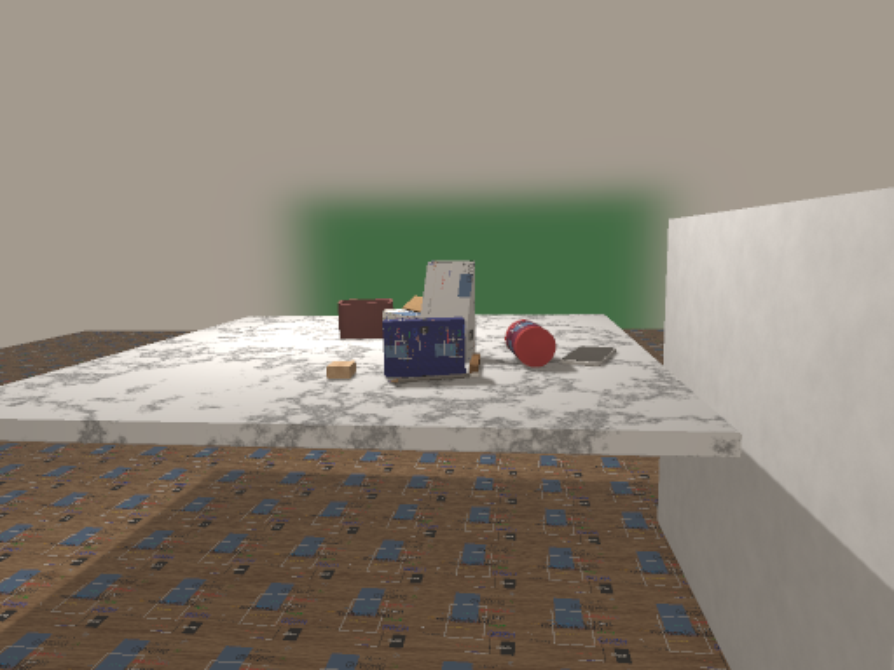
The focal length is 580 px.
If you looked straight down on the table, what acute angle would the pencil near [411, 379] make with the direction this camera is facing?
77 deg
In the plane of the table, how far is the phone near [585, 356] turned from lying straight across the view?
63 deg
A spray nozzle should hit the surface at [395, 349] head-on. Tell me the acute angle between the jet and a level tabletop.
0 deg
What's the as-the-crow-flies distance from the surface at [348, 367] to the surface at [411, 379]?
4in
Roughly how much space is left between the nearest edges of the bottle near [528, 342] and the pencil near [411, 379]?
4in
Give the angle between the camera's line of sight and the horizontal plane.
9 deg
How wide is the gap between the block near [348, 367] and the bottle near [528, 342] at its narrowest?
11in
